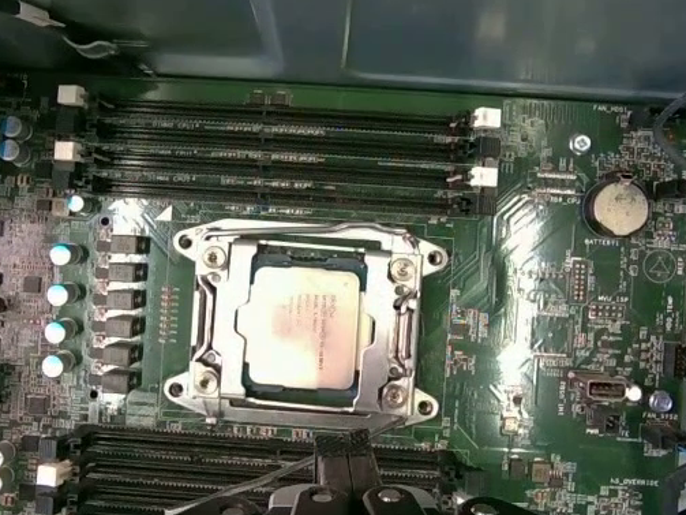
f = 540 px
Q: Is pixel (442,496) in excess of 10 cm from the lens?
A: yes
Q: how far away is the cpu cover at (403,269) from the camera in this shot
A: approximately 20 cm
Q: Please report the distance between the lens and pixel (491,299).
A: approximately 21 cm
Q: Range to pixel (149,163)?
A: approximately 20 cm
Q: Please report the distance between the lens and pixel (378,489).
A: approximately 12 cm
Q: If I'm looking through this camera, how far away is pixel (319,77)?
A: approximately 20 cm
